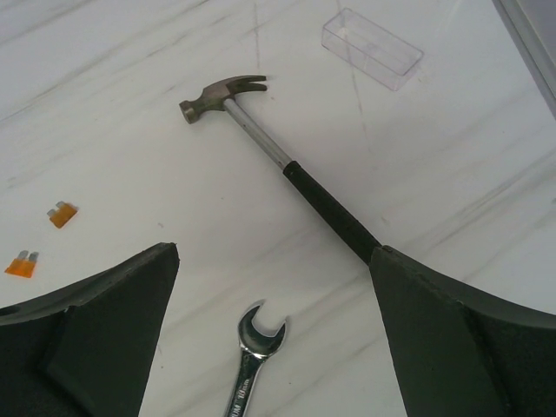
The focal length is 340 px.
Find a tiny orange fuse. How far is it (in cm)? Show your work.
Location: (22, 267)
Opposite edges: (18, 276), (24, 250)
Size in the image = √((24 − 18)² + (276 − 250)²) = 27 px
Real size ≈ 2.0 cm
Depth = focal length × real size / size in the image = 340 × 2.0 / 27 = 25.2 cm
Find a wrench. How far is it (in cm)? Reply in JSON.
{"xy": [257, 347], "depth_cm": 23.5}
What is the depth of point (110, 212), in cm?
28.0
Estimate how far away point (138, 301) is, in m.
0.109
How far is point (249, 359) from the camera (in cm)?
23.3
